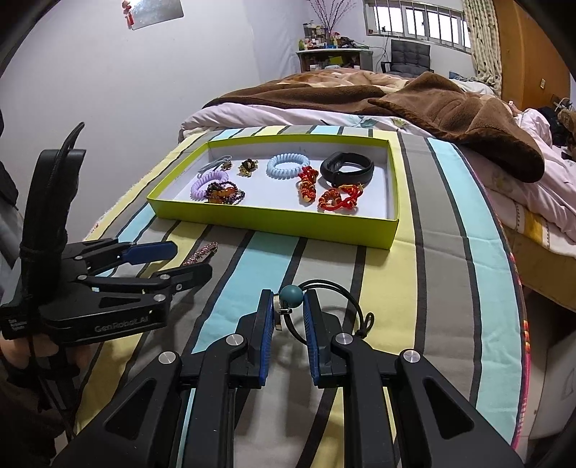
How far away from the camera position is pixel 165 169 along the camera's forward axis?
36.9 centimetres

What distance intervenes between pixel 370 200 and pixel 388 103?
47.0 centimetres

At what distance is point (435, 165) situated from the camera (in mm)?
244

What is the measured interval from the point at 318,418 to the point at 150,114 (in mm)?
1512

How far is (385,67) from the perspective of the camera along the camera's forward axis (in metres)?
1.539

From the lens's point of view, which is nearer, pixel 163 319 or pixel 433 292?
pixel 163 319

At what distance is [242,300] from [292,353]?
0.057 metres

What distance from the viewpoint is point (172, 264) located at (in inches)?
7.86

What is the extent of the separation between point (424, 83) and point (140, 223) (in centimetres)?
84.0

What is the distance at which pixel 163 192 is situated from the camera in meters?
0.261

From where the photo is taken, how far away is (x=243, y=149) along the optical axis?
31.2 centimetres

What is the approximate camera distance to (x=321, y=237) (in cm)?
18.7

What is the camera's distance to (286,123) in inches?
21.59

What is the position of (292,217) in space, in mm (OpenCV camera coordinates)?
(5, -20, 177)

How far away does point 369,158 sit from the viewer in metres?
0.256

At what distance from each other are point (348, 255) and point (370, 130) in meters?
0.275

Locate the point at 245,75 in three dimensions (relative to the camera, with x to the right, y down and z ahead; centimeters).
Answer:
(-34.1, -137.6, 143.5)

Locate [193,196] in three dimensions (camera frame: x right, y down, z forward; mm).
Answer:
(-119, -58, 263)

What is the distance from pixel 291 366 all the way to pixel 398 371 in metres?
0.079

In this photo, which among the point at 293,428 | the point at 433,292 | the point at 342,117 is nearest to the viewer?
the point at 293,428

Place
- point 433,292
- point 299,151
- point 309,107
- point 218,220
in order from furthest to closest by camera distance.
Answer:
point 309,107
point 299,151
point 218,220
point 433,292

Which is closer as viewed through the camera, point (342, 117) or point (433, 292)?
point (433, 292)

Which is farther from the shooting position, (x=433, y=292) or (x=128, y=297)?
(x=433, y=292)
